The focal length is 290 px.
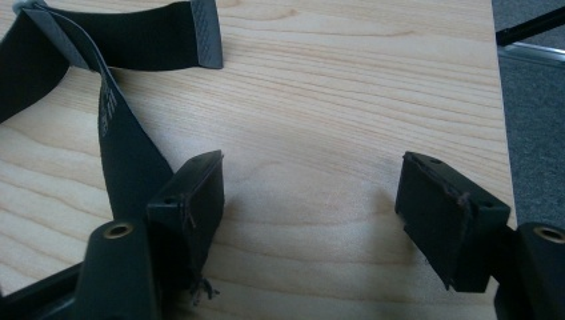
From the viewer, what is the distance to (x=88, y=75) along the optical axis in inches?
5.62

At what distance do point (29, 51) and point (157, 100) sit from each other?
5.2cm

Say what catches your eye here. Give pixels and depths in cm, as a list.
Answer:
- dark strap [120, 140]: 11.3 cm

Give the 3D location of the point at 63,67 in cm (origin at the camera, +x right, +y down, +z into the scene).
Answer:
(-10.5, -4.5, 13.8)

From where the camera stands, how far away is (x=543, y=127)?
890 millimetres

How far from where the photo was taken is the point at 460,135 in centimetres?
12.8

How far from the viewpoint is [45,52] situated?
0.126m

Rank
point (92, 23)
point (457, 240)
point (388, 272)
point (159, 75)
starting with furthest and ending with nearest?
point (159, 75) > point (92, 23) > point (388, 272) > point (457, 240)

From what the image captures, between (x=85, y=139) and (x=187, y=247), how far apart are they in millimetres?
92

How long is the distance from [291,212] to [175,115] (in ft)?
0.227

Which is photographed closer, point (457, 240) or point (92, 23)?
point (457, 240)

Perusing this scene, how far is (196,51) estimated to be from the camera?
139 millimetres

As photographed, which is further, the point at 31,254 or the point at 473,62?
the point at 473,62

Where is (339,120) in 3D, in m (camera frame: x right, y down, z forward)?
(0.026, -0.018, 0.131)

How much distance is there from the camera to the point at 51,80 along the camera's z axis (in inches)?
5.30

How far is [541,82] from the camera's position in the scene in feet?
3.224

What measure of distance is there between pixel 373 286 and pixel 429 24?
146mm

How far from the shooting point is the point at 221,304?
95 mm
